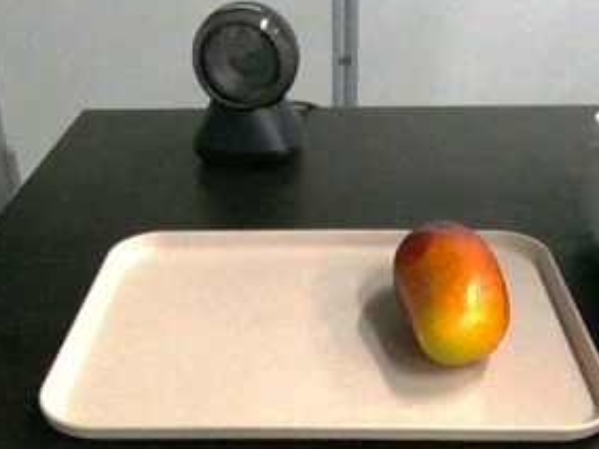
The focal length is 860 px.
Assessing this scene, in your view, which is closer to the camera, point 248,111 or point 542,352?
point 542,352

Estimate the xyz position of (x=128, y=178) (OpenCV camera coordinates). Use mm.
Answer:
(-147, -38, 740)

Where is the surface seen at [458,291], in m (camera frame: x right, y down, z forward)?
(0.085, 0.037, 0.458)

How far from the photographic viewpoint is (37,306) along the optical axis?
552 millimetres

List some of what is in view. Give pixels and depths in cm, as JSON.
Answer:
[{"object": "mango", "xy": [449, 291], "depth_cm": 45.9}]

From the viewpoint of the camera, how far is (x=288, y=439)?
1.403 feet

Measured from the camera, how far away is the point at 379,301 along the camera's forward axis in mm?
540

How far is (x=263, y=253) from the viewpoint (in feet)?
1.990

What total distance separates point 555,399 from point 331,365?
0.409 feet

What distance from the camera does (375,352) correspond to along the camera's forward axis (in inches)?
19.34

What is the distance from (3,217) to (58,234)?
2.35 inches

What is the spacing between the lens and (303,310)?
53.6 centimetres

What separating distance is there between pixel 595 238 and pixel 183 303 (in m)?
0.282

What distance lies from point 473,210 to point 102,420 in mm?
346

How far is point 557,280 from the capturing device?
539 millimetres

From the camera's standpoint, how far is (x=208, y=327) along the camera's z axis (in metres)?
0.521
